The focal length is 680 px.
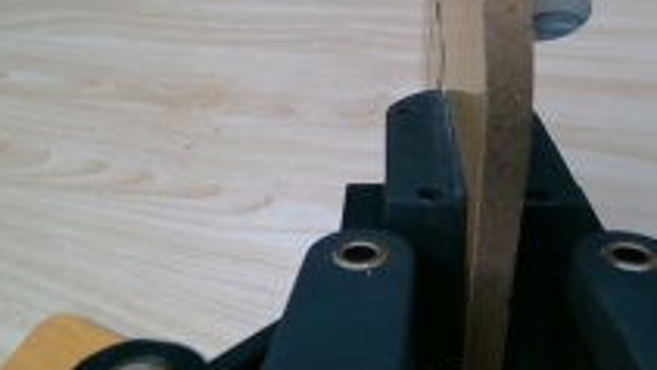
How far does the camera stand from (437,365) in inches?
3.30

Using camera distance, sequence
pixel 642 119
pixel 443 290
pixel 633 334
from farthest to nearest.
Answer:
pixel 642 119, pixel 443 290, pixel 633 334

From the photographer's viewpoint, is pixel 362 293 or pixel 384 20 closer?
pixel 362 293

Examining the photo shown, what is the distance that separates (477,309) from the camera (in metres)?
0.073

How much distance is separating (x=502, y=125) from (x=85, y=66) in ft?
1.502

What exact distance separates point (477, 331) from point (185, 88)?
36.5 centimetres

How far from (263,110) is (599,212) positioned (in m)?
0.191

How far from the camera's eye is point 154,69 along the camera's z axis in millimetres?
443

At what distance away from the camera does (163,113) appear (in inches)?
15.95

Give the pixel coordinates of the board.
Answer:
(487, 66)

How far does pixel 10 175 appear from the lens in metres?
0.417

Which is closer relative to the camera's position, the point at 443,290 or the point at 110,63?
the point at 443,290

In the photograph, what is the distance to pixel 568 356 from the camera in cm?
7.8

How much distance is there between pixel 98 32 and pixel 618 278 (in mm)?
493

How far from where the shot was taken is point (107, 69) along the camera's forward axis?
0.463 meters

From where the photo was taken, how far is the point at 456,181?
3.38 inches

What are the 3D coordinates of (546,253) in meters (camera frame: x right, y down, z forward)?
(0.026, 0.008, 0.080)

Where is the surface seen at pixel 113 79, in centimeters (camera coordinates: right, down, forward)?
(-13.8, -7.0, 45.3)
